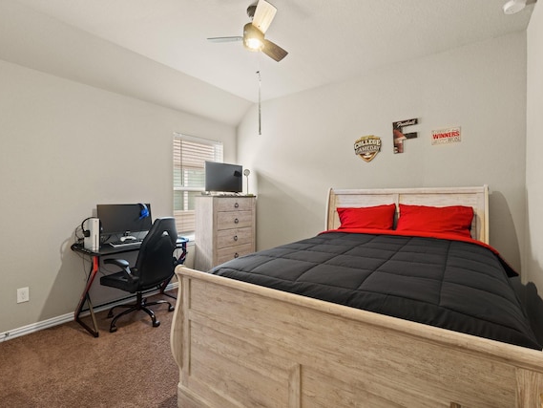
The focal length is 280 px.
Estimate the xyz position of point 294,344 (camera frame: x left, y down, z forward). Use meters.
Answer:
(-0.09, 0.55, 1.09)

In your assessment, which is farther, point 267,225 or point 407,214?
point 267,225

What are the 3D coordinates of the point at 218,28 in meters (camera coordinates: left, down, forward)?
(0.46, -1.51, 2.40)

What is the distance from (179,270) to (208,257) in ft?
6.64

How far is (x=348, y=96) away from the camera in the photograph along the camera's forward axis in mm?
3381

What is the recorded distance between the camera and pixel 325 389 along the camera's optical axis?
1.01 m

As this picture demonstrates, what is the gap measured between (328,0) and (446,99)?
5.16 feet

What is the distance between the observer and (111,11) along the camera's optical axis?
7.18ft

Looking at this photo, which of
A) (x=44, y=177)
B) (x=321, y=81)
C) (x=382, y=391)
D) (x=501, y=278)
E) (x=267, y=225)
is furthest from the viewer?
(x=267, y=225)

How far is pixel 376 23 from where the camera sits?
2.34 meters

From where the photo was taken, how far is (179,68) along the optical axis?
3.14 metres

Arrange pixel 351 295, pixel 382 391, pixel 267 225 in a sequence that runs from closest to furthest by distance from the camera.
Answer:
pixel 382 391
pixel 351 295
pixel 267 225

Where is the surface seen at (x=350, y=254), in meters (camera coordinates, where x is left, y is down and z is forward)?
(-0.50, 0.32, 1.73)

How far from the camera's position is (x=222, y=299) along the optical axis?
4.41 feet

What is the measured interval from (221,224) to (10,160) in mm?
2056

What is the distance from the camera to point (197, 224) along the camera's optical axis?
3635mm

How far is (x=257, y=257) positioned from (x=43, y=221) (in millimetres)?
2211

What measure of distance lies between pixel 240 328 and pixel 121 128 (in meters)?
2.78

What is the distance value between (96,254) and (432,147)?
11.1ft

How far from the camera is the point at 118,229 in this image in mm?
2915

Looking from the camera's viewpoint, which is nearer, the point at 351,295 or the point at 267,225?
the point at 351,295

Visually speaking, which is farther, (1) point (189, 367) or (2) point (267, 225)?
(2) point (267, 225)

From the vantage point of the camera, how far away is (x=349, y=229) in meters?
2.74
